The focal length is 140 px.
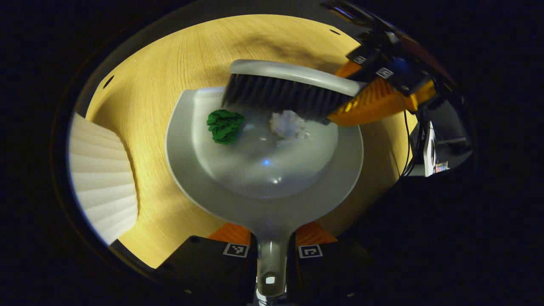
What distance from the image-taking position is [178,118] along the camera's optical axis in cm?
11.4

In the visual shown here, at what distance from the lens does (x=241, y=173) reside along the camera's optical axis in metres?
0.145

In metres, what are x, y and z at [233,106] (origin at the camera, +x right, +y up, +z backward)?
(-0.043, 0.063, -0.140)

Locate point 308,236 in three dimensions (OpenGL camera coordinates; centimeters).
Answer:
(2.8, -7.0, -8.4)

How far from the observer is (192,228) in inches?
5.90

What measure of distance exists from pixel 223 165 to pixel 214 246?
9.8 cm

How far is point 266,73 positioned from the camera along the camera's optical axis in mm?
98

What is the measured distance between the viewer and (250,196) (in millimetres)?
139

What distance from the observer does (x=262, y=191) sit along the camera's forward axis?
14.3cm

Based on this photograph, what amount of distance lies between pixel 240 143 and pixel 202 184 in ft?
0.218

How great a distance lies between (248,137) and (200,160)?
6.2 centimetres

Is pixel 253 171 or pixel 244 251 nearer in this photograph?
pixel 244 251

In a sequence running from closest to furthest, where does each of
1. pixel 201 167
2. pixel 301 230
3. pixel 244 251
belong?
pixel 244 251
pixel 301 230
pixel 201 167

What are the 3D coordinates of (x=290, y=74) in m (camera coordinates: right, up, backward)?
(0.016, 0.078, -0.097)

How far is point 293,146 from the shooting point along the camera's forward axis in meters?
0.154

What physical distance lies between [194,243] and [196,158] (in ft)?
0.334

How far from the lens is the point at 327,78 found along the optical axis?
0.097m

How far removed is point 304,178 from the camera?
0.149 m

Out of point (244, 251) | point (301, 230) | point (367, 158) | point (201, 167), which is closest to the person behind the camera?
point (244, 251)

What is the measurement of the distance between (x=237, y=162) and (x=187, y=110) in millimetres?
90

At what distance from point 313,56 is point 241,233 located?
0.338 metres

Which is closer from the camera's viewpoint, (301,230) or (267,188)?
(301,230)
